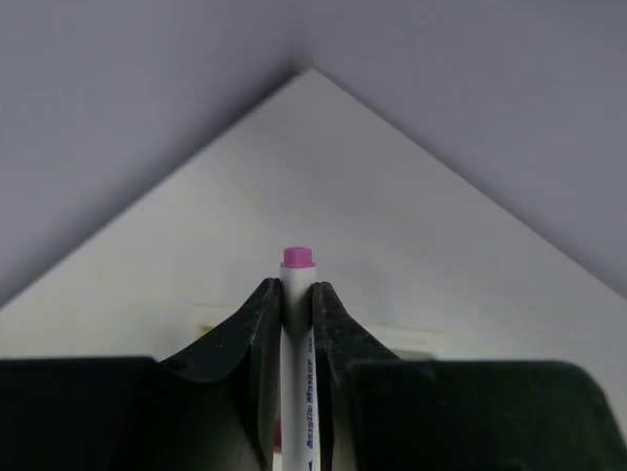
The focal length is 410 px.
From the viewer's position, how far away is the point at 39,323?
0.39m

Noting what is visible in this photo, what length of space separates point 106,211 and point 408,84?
37.5 centimetres

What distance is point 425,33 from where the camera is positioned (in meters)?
0.42

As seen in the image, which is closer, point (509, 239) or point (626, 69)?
point (626, 69)

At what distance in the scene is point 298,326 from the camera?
0.14 meters

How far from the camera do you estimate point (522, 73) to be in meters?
0.39

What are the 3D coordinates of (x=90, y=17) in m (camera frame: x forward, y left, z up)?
(0.293, 0.160, 0.156)

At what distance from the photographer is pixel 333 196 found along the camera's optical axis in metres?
0.49

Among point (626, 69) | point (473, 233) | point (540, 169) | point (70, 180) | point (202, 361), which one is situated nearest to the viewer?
point (202, 361)

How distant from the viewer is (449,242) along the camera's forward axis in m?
0.49

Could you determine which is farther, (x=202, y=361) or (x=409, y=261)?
(x=409, y=261)

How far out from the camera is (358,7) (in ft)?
1.47

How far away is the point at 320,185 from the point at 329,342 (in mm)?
416

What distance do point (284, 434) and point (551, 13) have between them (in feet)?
1.26

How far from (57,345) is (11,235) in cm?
10.9

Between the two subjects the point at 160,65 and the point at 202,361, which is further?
the point at 160,65

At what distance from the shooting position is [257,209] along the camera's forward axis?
1.535 feet

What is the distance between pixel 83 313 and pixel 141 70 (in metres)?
0.24

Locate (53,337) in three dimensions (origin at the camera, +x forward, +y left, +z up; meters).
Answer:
(0.383, 0.247, -0.097)

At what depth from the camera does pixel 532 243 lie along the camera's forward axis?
19.88 inches

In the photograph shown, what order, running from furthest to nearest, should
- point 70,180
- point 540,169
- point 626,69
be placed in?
point 540,169, point 70,180, point 626,69

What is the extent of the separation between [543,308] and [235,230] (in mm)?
363

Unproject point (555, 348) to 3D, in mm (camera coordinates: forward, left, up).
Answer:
(446, -269, -125)
